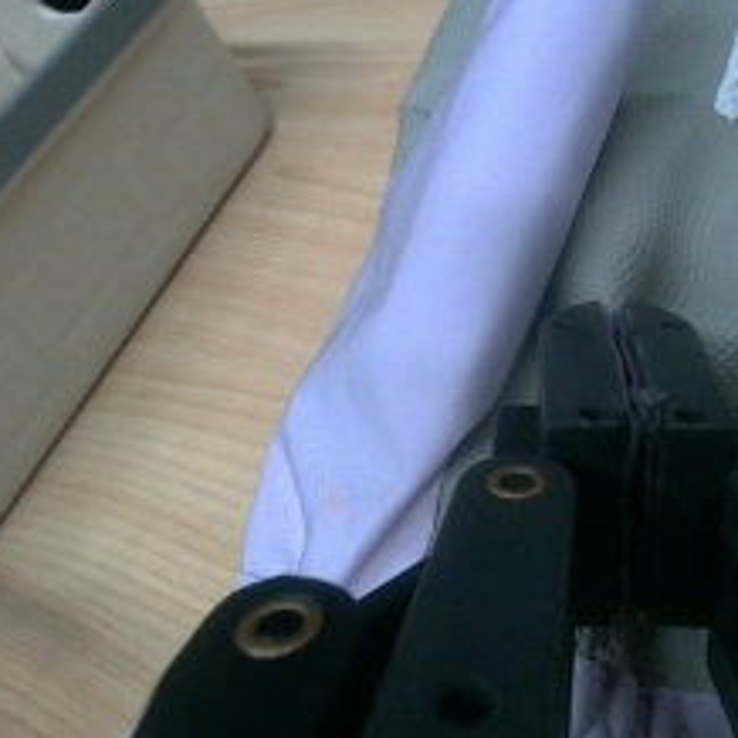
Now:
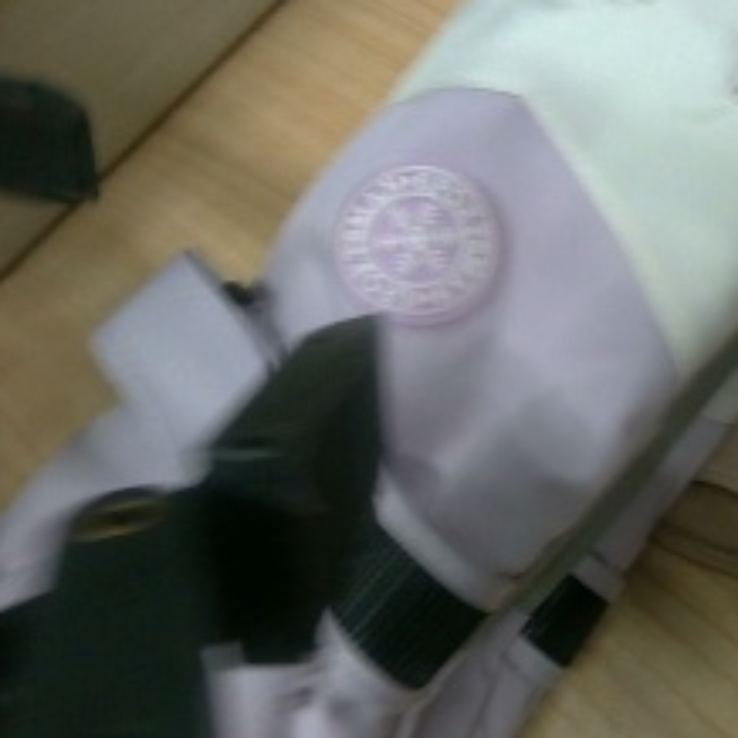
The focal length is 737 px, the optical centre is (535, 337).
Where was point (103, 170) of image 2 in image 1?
[58, 431]
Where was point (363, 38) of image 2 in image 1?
[305, 234]
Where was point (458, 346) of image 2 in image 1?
hidden
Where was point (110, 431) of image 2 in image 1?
hidden
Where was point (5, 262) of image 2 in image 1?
out of view
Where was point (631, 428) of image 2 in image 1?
out of view
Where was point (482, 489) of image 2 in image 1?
hidden
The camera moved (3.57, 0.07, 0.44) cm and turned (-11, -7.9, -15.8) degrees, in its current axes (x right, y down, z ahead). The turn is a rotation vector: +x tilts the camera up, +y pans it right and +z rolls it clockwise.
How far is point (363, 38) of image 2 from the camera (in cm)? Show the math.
Match in image 1: (305, 234)
Lens distortion: small
Corrected for the turn = (305, 234) rotated by (11, 7.9, 15.8) degrees = (459, 44)
Shift in x = 459 - 363 = 96 px
Pixels from centre = 459 - 535 = -76 px
Depth = (focal length · move right - pixels from centre · move ahead) / shift = (737 · 3.57 - (-76) · 0.44) / 96 = (2631.09 - (-33.44)) / 96 = 2664.53 / 96 = 27.8 cm
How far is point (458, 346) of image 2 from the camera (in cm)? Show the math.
Match in image 1: hidden, so can't triangulate
Depth ≈ 10.4 cm
